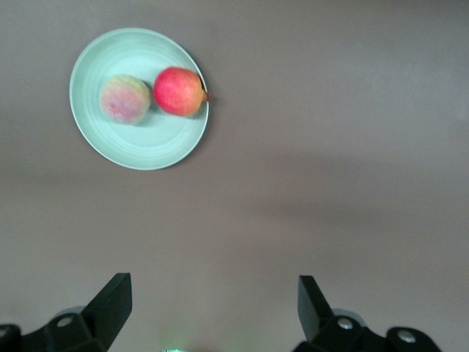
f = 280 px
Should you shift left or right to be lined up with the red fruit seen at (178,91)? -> left
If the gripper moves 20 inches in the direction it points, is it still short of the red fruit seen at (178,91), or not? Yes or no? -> no
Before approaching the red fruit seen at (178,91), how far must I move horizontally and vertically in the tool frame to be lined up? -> 2.8 inches left; 6.1 inches up
